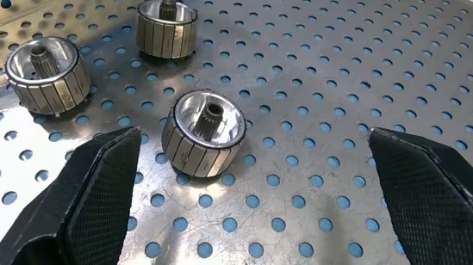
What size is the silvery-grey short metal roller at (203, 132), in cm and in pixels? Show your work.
Physical span ≈ 3.9 cm
Opposite edges: (185, 172), (221, 94)
Span in the image = √((221 - 185)² + (172 - 94)²) = 86 px
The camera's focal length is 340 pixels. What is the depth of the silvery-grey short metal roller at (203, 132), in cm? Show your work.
Depth = focal length · physical span / span in the image = 340 · 3.9 / 86 = 15.4 cm
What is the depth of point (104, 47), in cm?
21.0
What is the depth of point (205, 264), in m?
0.138
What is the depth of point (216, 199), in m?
0.156
